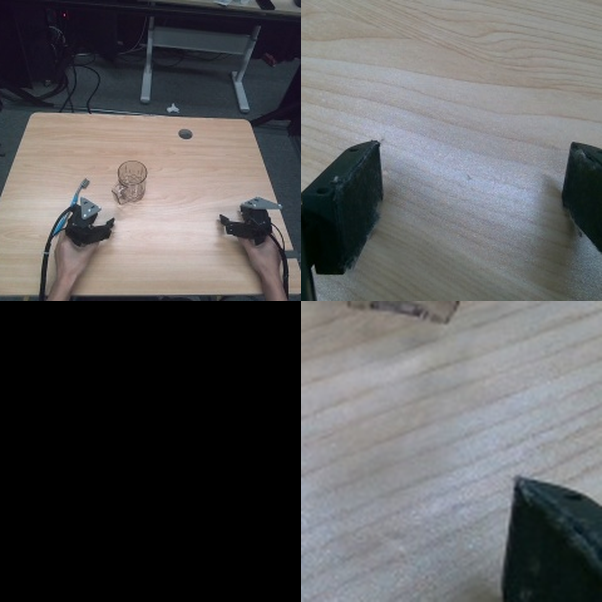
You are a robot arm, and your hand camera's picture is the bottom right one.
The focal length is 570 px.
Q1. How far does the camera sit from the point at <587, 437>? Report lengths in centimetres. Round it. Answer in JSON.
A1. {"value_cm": 14}

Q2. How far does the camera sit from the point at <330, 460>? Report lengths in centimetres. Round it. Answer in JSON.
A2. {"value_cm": 12}

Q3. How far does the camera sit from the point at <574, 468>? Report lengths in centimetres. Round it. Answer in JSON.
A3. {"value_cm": 13}

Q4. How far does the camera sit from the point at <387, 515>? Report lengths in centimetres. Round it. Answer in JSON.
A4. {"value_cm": 12}

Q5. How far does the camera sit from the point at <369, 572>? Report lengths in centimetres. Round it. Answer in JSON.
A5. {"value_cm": 11}

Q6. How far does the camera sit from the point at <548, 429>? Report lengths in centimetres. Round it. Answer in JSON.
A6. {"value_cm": 14}

